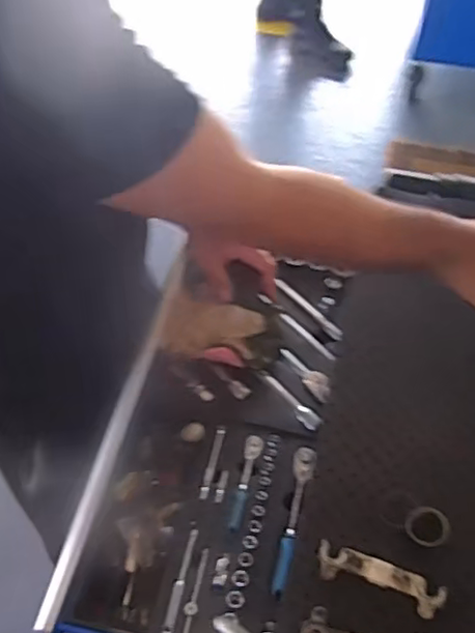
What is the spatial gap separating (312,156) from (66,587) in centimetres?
226.7

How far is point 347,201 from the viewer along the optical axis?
652 mm

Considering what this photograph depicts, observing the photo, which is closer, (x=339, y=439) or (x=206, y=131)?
(x=206, y=131)

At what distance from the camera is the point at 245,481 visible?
28.52 inches

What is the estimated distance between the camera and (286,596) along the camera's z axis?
605 millimetres

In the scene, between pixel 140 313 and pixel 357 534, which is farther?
pixel 140 313

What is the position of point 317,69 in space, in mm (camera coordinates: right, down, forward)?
(305, -933, 2778)

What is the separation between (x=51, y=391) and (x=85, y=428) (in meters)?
0.080

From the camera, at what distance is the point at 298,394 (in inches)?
31.68

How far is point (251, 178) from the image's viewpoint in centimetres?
61.0

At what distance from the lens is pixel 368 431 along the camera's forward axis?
2.207ft

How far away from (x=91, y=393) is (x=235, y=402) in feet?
0.738

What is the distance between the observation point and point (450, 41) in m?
2.406

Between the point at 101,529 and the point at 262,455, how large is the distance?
0.209 m

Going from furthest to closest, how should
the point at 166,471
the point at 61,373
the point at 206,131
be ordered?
the point at 61,373, the point at 166,471, the point at 206,131

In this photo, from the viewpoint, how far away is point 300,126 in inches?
111.94

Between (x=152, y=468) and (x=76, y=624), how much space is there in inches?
8.05

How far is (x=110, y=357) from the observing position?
88.7 cm

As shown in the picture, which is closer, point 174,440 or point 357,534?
point 357,534

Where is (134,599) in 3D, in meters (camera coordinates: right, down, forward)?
(-0.112, 0.308, 0.646)

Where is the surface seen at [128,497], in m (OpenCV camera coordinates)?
(-0.125, 0.208, 0.700)

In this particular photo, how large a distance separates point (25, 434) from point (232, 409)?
0.306m

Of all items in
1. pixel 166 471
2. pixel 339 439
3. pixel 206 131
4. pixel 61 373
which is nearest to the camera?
pixel 206 131
